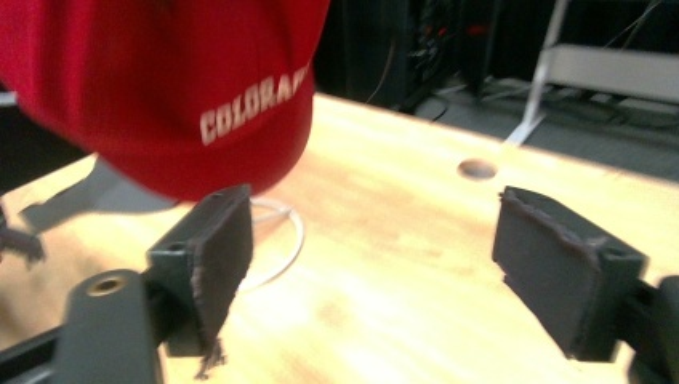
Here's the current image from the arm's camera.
Q1. What distance is point column 614, row 77 from the camera at? Tell me briefly.
A1. Roughly 137.3 centimeters.

Q2. camera-to-point column 551, row 31 minus camera-to-point column 468, row 220? Answer in a sentence.
A2. Depth difference is 99.5 centimeters.

Q3. From where this photo was taken, how far away is point column 64, row 215? Answer in a sentence.
A3. It's about 45.8 centimeters away.

Q4. What's the depth of point column 353, row 276 in this frame? Tell me briefly.
A4. About 34.6 centimeters from the camera.

Q5. Tell me the distance between the camera and point column 88, row 263. Tell me briefly.
A5. Roughly 39.0 centimeters from the viewpoint.

